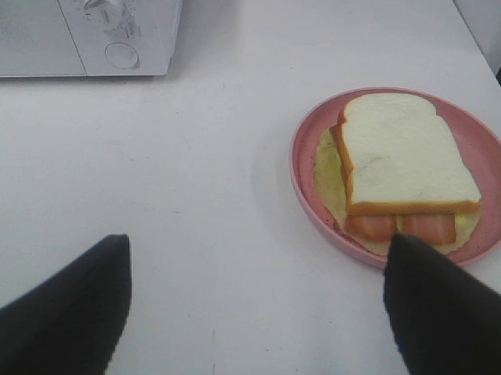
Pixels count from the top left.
> the sandwich at (400, 168) less than 20 cm from the end effector fingertips
No.
